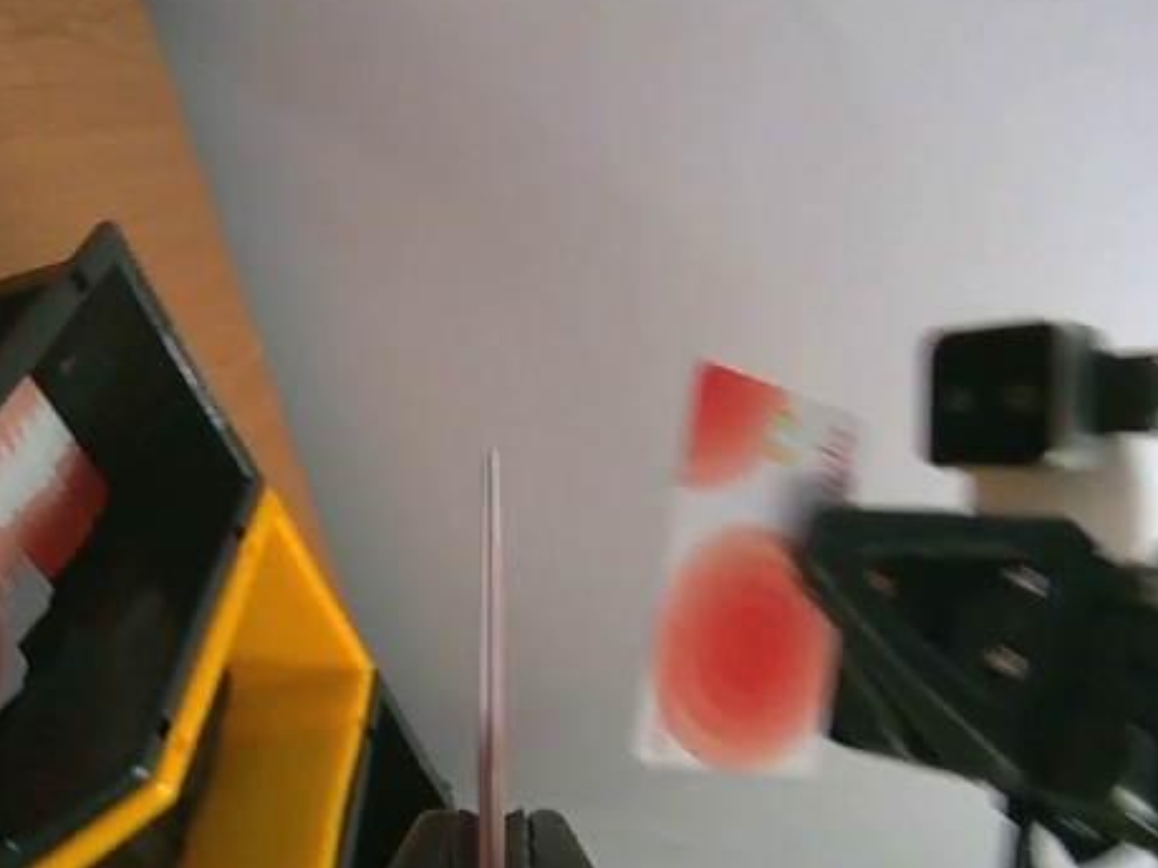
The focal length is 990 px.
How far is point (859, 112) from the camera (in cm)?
52.5
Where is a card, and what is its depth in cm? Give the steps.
Location: (740, 669)
Opposite edges: (722, 771), (788, 391)
Span in pixels = √((788 − 722)² + (771 − 391)²) = 386 px
Real span ≈ 8.3 cm
Depth = focal length × real span ÷ span in pixels = 990 × 8.3 ÷ 386 = 21.3 cm
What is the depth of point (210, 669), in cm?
33.4
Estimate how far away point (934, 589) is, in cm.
24.9
